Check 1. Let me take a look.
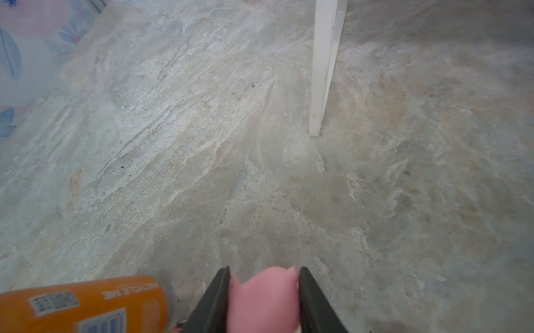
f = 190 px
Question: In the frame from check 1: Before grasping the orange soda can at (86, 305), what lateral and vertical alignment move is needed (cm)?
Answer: Left by 10.4cm, down by 2.9cm.

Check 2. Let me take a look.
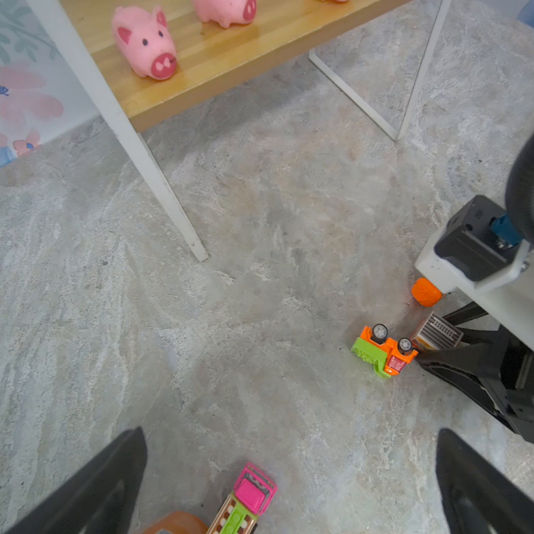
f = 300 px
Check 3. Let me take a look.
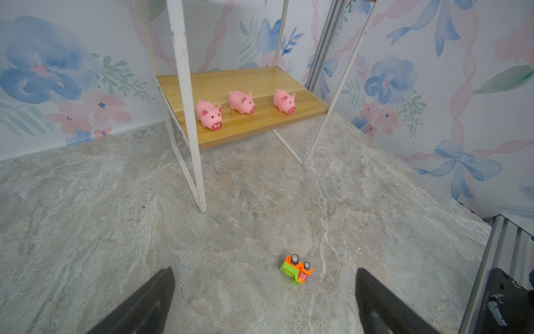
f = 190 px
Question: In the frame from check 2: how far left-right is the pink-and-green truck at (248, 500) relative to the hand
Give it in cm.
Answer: Left by 2.6cm.

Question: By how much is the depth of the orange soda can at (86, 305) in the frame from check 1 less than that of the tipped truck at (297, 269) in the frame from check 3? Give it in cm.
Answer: 20.1cm.

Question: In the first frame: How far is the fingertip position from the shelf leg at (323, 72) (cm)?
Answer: Roughly 13.5cm.

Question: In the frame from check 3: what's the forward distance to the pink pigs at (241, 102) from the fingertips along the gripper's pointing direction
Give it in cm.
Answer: Roughly 25.9cm.

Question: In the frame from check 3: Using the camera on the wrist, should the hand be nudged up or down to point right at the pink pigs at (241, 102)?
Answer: Up.

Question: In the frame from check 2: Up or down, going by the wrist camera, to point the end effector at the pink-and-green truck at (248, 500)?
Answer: Down.

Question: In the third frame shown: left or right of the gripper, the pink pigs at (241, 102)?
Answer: Left.

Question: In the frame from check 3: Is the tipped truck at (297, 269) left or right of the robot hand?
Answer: Right.

